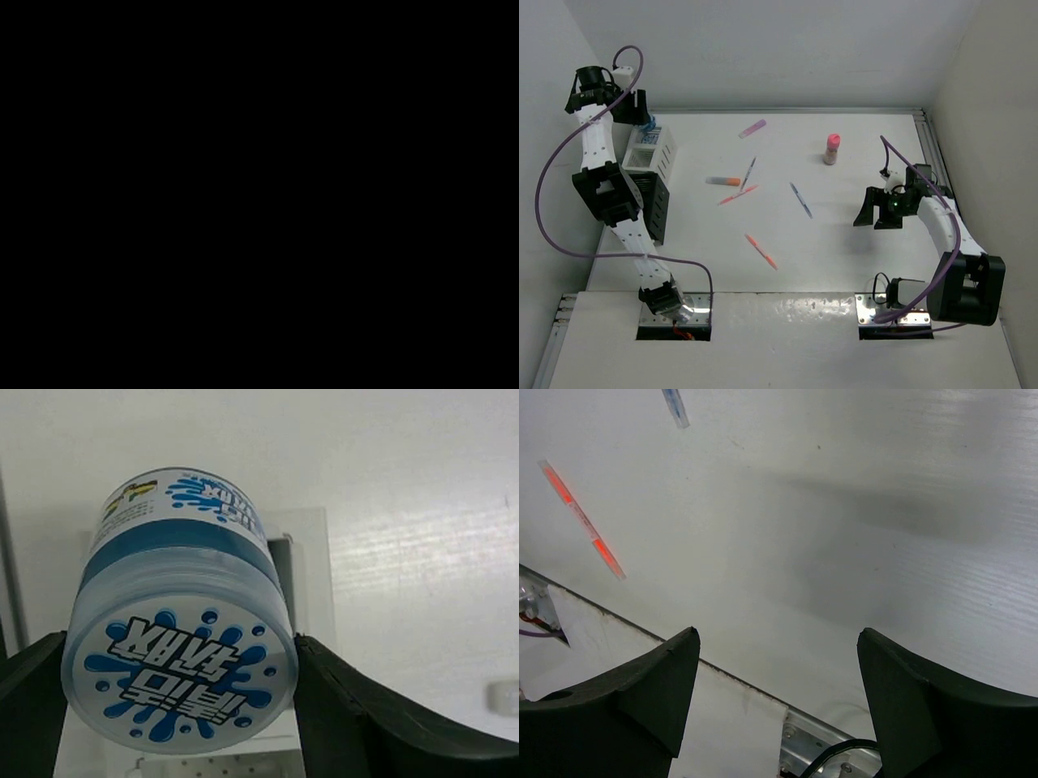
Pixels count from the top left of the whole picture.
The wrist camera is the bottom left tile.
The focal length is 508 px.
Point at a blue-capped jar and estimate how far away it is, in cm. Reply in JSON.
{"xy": [177, 583], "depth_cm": 11.7}
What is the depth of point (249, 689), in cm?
13.1
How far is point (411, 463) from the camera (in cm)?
33.7
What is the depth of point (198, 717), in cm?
13.6
